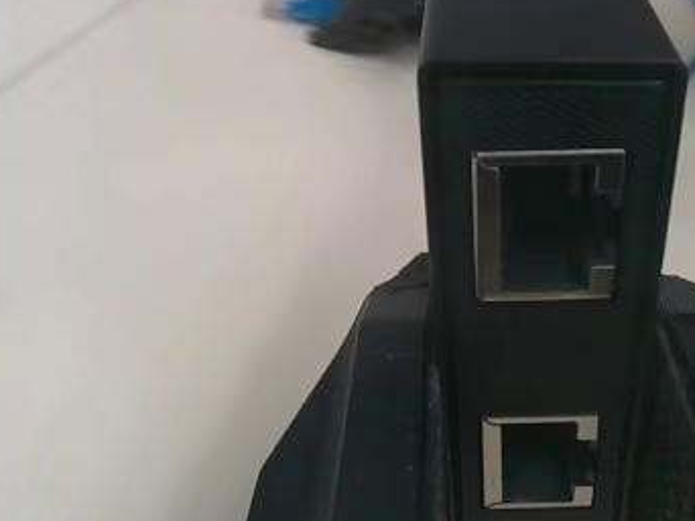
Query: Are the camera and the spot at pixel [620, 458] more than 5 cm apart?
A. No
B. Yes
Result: B.
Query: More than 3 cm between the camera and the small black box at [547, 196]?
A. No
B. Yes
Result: B.
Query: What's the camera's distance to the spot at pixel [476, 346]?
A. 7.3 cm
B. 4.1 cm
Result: A.
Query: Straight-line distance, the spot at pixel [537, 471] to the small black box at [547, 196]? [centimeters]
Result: 3.1 cm
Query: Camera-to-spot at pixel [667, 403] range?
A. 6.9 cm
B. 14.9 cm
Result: A.
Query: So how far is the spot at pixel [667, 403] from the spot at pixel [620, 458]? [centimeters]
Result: 1.1 cm
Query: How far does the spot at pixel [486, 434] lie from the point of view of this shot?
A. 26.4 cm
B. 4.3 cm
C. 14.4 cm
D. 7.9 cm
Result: D.
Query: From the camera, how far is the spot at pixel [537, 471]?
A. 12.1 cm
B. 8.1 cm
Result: B.
